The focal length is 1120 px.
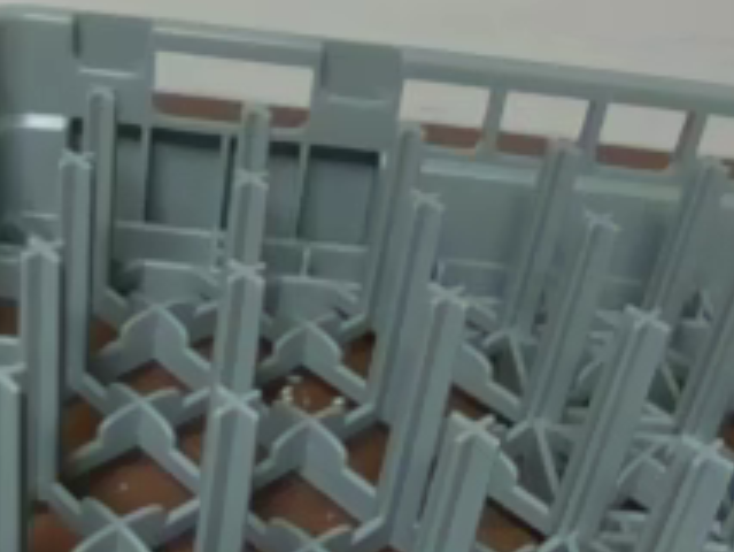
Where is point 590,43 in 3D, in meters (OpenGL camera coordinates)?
(0.118, 0.124, -0.612)

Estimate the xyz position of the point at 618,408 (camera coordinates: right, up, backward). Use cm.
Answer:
(6.9, -3.7, -32.1)

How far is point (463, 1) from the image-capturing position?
0.594 m

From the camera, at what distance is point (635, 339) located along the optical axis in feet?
1.008

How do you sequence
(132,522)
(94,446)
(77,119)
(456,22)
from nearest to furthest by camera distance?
(132,522)
(94,446)
(77,119)
(456,22)

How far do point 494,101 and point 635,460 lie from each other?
14.8 centimetres

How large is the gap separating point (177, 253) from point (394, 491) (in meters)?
0.144

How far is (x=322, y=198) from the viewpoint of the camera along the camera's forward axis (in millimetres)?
440

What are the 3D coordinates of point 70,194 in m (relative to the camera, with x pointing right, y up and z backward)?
(-0.095, 0.026, -0.351)

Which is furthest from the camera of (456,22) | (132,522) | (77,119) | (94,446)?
(456,22)

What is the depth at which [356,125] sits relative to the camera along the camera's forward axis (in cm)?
43.1

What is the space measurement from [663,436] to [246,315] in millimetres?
148

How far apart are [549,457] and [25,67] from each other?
0.230 metres

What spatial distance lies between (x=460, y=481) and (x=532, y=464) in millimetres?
126

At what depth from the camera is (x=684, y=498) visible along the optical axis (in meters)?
0.265

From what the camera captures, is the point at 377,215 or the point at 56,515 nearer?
the point at 56,515

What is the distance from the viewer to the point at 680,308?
0.450 meters

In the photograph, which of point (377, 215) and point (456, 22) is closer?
point (377, 215)

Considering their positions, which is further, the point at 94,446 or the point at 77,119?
the point at 77,119

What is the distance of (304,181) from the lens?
436 mm

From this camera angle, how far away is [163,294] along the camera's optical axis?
16.50 inches

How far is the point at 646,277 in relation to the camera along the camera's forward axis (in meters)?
0.457

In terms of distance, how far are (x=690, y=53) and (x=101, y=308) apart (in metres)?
0.372
